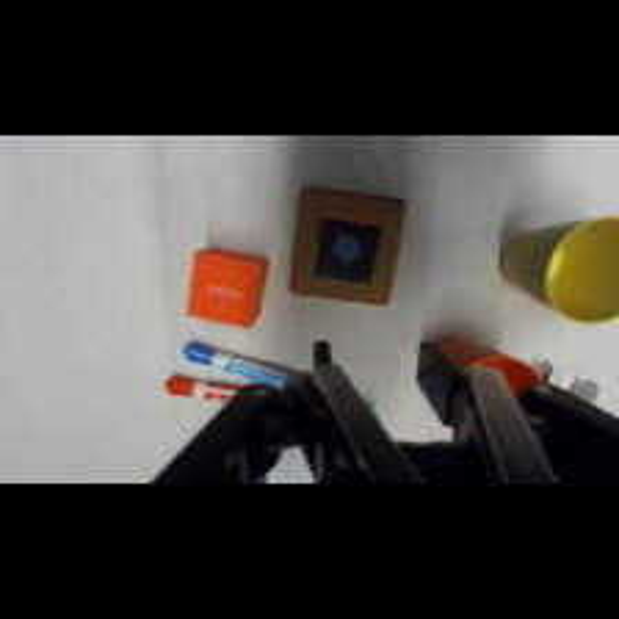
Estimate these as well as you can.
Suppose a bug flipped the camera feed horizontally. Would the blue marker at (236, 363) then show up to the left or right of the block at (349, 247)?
right
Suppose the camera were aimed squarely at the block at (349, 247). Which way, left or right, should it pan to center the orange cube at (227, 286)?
left
